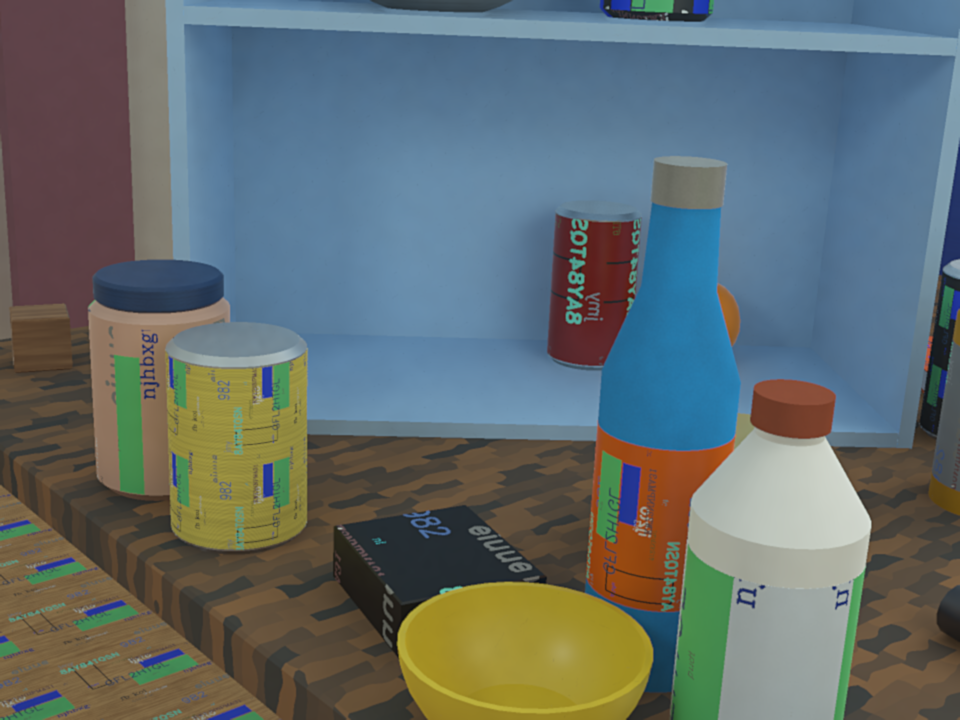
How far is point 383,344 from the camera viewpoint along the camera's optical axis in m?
1.02

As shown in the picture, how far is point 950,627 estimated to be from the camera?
60.8 cm

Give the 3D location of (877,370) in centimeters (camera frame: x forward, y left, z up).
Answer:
(91.0, -28.6, -0.8)

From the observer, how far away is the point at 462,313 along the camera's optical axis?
3.412 feet

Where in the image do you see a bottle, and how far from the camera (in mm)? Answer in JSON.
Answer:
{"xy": [772, 571], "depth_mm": 456}

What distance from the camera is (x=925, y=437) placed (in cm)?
89.4

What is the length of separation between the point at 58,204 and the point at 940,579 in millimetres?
2408

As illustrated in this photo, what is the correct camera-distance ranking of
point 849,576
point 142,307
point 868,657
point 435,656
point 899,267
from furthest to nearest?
point 899,267 → point 142,307 → point 868,657 → point 435,656 → point 849,576

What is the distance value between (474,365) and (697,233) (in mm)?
472

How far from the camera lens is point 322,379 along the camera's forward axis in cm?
92.7

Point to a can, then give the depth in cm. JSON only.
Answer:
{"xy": [591, 280], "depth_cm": 95.0}

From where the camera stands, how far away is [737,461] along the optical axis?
474 millimetres

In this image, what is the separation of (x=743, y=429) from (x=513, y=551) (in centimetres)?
22.9

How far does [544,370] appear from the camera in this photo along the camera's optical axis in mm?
970

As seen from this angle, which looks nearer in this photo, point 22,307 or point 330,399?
point 330,399

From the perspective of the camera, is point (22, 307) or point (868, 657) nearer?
point (868, 657)

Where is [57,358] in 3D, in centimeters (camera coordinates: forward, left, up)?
(95.1, 31.8, 0.1)

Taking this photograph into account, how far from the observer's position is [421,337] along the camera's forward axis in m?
1.04

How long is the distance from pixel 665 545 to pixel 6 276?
2677mm
